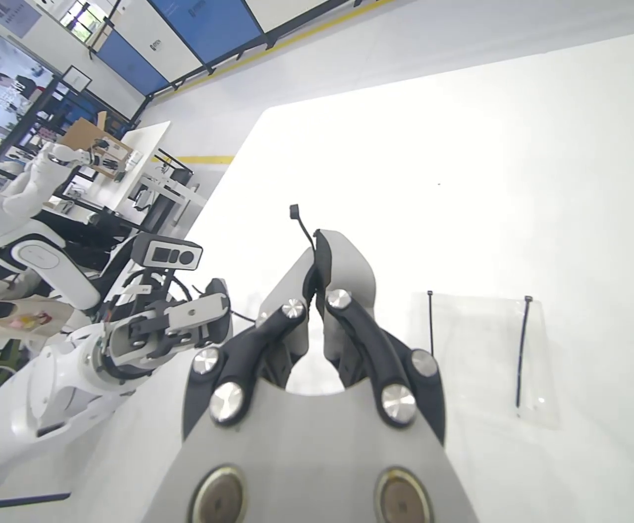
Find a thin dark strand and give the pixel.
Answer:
(242, 317)

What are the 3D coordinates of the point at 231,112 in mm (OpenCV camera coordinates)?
(-1085, -1455, 2395)

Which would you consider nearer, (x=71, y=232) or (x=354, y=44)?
(x=71, y=232)

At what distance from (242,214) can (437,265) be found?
425 millimetres

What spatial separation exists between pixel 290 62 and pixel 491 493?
282.1 centimetres

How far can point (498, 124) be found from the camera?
0.307 m

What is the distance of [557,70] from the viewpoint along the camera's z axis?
0.977 ft

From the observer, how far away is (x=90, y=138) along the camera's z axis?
1291mm

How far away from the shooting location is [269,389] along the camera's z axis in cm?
6.3

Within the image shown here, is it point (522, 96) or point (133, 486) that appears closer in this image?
point (522, 96)

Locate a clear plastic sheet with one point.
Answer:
(486, 346)

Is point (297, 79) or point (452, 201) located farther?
point (297, 79)

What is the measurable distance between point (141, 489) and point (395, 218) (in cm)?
182.7

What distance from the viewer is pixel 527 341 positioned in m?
0.210

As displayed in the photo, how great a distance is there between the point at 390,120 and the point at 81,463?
8.674ft

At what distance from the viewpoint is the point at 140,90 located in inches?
149.55

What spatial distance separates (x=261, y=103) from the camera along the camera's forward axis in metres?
2.139

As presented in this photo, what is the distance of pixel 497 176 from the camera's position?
280mm

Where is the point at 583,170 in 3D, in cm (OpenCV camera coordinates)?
(27.1, -8.1, 23.7)

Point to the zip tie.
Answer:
(302,226)
